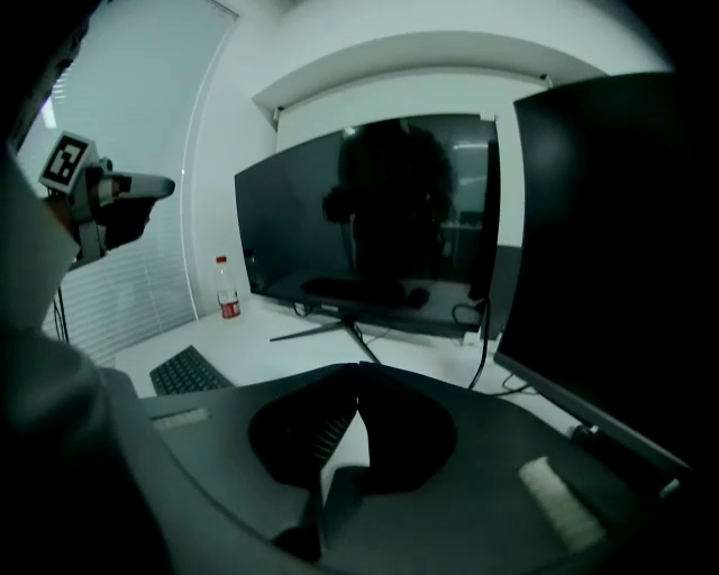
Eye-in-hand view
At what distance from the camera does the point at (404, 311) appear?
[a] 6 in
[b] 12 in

b

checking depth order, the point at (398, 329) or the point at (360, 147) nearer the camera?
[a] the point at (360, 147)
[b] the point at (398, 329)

a

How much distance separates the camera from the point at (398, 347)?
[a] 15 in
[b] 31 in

a

